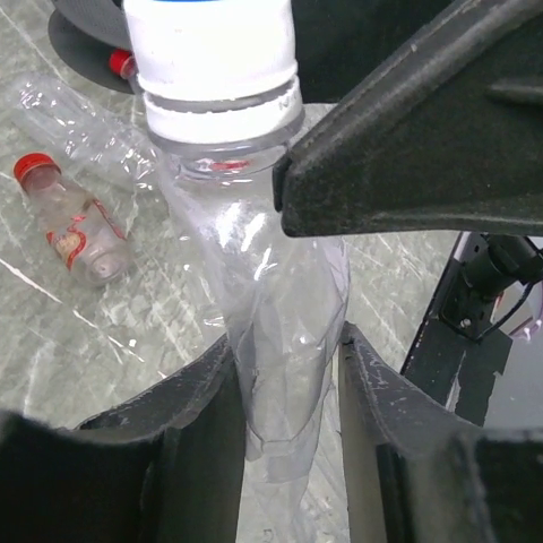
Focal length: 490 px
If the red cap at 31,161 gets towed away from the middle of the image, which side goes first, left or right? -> left
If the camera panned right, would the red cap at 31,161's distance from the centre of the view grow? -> yes
